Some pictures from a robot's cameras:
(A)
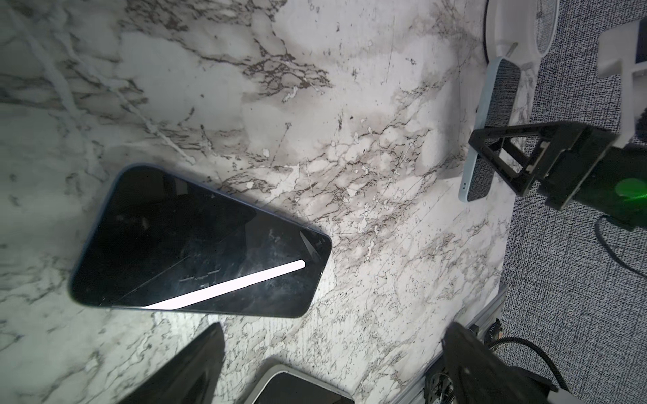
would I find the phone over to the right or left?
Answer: Left
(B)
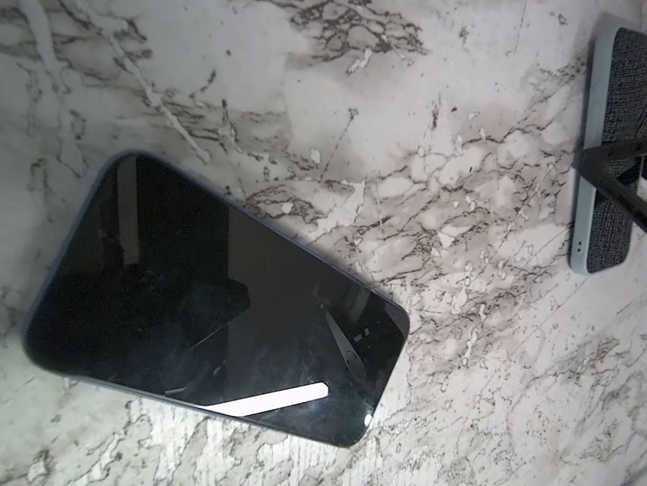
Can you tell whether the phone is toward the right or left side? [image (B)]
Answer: Left
